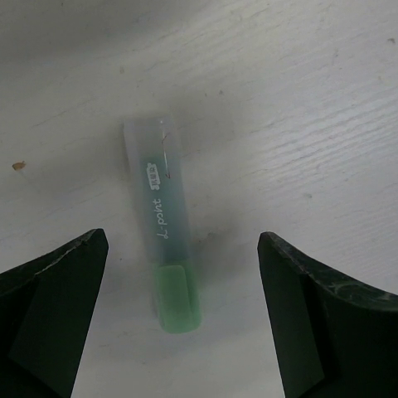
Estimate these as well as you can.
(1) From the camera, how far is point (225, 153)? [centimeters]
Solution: 16.2
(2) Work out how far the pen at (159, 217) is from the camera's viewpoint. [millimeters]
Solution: 159
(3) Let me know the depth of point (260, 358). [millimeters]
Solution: 201
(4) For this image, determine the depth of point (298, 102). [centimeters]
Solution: 15.5
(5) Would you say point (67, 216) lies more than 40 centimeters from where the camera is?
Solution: no
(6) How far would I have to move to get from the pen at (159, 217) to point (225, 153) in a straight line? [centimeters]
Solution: 4.5
